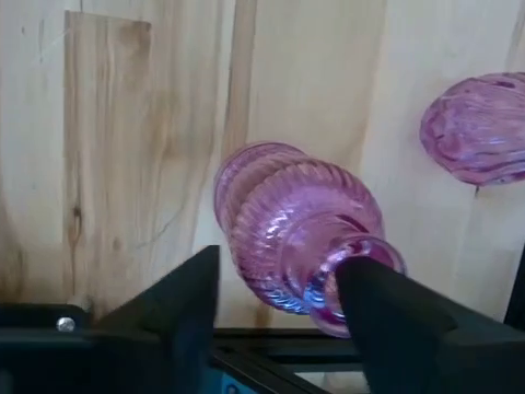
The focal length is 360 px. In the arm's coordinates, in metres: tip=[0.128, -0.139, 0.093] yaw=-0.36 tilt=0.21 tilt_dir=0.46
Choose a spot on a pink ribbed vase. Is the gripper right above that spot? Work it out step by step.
Pink ribbed vase: pixel (298, 229)
Going straight down, the gripper lands at: (283, 261)
Offset right in the image ~ 0.004 m
Offset up in the image ~ 0.011 m
Image right, in the arm's axes = (cos(yaw), sin(yaw)) = (cos(-0.36), sin(-0.36)) = (0.936, -0.352)
Image up, in the arm's axes = (-sin(yaw), cos(yaw)) = (0.352, 0.936)
Move = offset right * image right + offset up * image up = 0.004 * (0.936, -0.352) + 0.011 * (0.352, 0.936) = (0.008, 0.009) m
Target = tip + move = (0.128, -0.139) + (0.008, 0.009) = (0.136, -0.130) m
Length of the move = sqrt(0.008**2 + 0.009**2) = 0.012 m
Lined up (within 0.02 m)? 0.012 < 0.02, so yes
